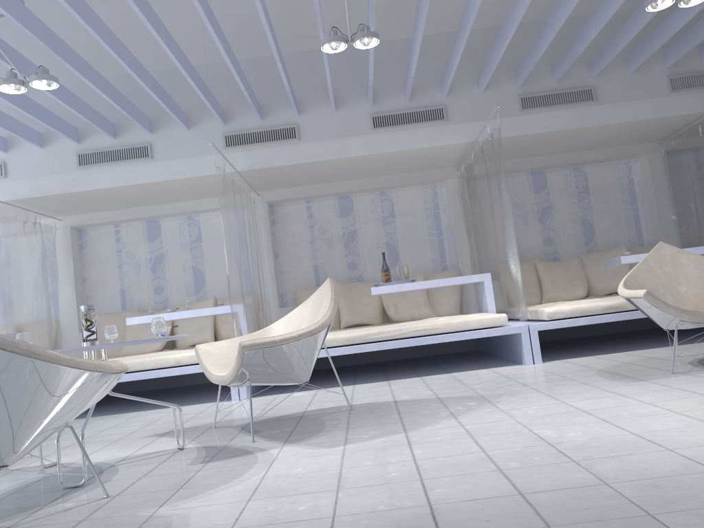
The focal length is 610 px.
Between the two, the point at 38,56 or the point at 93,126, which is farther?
the point at 93,126

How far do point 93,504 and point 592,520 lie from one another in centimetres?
159

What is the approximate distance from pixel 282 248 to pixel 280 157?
141 cm

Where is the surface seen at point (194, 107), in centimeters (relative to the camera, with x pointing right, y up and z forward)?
(-149, 149, 579)

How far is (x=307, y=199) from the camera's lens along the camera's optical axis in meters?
6.85

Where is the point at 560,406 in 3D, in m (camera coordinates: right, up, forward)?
(0.95, -0.65, 2.77)

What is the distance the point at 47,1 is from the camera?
447cm

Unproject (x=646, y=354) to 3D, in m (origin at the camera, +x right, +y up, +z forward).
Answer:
(2.08, -0.64, 4.30)

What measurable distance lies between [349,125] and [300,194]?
4.07 feet

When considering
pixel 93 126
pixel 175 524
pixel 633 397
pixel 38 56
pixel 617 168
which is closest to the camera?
pixel 175 524

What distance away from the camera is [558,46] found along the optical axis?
18.9ft

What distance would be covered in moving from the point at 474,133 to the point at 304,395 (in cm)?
295

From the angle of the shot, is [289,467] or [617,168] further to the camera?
[617,168]

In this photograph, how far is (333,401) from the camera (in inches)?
152

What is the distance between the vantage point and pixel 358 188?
22.0 feet

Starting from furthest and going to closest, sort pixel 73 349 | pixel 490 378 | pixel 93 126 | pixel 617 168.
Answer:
pixel 617 168 > pixel 93 126 > pixel 490 378 > pixel 73 349

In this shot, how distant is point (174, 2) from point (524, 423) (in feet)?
13.2

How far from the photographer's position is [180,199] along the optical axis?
6591 mm

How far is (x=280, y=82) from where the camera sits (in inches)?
228

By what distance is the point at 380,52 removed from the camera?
5.80 meters

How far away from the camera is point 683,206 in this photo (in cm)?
632

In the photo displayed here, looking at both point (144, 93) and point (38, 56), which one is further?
point (144, 93)

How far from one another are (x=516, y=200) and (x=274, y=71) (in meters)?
3.01
